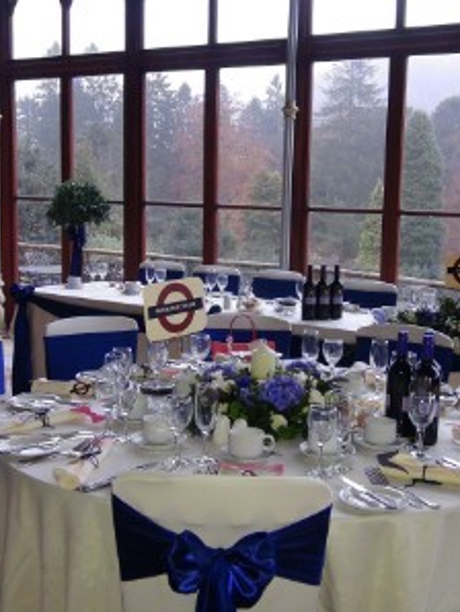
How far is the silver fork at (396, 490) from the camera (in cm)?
218.2
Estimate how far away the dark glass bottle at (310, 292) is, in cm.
482.0
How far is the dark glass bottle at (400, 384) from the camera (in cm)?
267.8
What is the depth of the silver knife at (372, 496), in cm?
209.4
